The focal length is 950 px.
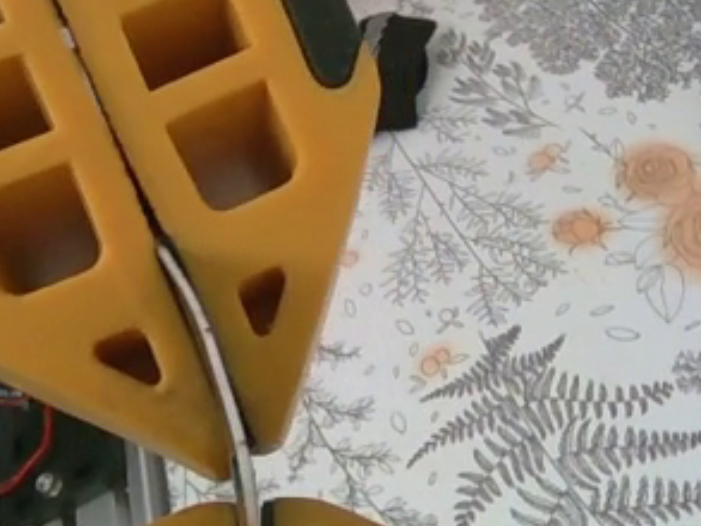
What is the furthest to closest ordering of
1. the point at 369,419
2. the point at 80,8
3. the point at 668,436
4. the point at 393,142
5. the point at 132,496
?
the point at 393,142, the point at 132,496, the point at 369,419, the point at 668,436, the point at 80,8

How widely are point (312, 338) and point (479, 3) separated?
46.4cm

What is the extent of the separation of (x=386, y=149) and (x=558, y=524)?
21.9 centimetres

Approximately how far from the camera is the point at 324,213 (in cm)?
9.1

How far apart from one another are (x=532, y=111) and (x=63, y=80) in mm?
393

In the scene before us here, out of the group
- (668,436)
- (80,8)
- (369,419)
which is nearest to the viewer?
(80,8)

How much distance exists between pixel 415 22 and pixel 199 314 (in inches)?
17.49

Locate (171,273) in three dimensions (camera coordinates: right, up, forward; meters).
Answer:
(-0.017, -0.001, 0.086)

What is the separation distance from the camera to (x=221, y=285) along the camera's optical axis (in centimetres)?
8.8

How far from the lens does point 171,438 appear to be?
8.8 centimetres

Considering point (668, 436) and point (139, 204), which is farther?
point (668, 436)

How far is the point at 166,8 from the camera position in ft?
0.286

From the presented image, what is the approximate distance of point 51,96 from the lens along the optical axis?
84mm

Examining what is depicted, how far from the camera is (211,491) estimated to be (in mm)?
407

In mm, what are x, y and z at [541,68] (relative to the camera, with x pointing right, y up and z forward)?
(93, 96, 470)

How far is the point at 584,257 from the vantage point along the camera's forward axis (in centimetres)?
39.5

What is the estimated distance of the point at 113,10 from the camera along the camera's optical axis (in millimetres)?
85

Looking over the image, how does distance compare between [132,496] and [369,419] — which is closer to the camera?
[369,419]

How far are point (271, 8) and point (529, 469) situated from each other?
0.289m

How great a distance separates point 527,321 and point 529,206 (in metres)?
0.060

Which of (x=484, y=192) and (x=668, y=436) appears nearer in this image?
(x=668, y=436)

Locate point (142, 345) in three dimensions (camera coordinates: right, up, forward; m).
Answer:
(-0.020, -0.008, 0.089)

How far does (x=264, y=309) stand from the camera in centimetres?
9.3
